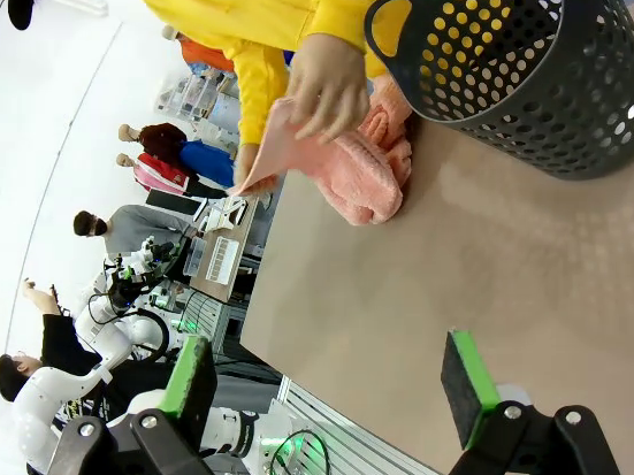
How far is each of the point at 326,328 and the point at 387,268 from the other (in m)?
0.194

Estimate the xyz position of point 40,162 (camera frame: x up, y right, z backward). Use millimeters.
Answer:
(739, -2758, -3472)

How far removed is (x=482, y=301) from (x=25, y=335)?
4.329 m

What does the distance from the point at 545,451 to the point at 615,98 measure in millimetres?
308

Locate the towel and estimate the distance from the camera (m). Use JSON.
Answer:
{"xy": [351, 167], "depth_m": 0.701}

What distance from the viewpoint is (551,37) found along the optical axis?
1.352 feet

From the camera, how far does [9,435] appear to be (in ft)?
9.986

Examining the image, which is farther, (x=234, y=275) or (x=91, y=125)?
(x=91, y=125)

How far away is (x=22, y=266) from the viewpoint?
3379 mm

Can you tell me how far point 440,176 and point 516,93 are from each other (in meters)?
0.369

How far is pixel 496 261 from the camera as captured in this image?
1.580ft

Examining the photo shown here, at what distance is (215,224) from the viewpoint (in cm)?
247.9

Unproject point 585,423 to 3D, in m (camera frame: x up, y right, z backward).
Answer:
(-0.048, 0.069, -0.084)

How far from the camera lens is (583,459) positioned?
7.4 cm

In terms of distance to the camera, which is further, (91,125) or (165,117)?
(165,117)

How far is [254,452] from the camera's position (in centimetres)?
96.8

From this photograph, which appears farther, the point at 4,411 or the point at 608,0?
the point at 4,411

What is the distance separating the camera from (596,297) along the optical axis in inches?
13.61

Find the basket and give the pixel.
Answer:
(531, 56)
